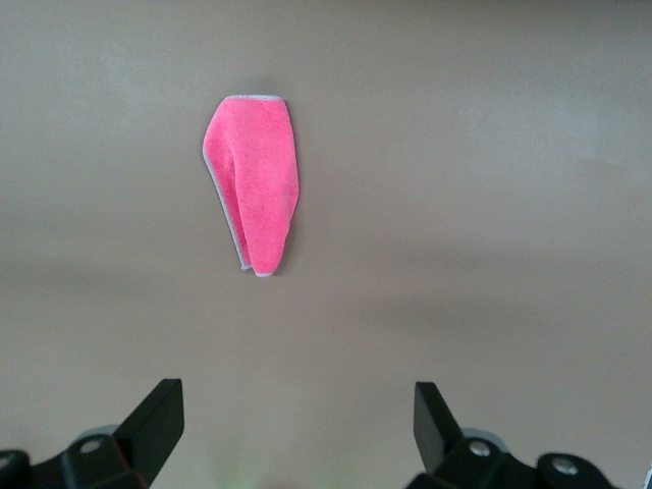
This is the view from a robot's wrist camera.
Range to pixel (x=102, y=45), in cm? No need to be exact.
50cm

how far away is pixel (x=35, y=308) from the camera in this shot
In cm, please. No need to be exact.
58cm

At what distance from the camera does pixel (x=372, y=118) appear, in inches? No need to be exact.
21in

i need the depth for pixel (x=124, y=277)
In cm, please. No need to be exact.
58cm

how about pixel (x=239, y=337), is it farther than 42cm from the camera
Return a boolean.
true

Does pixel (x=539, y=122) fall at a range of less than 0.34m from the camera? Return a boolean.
false

